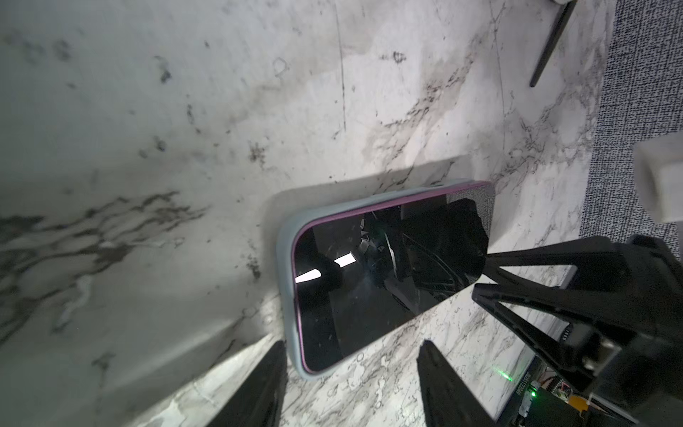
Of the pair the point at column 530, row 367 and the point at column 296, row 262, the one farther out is the point at column 530, row 367.
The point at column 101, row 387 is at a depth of 2.9 in.
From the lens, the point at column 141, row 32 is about 2.6 in away.
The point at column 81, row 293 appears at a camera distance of 2.7 in.
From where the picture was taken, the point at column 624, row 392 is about 5.4 in away.
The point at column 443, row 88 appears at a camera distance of 5.7 in.
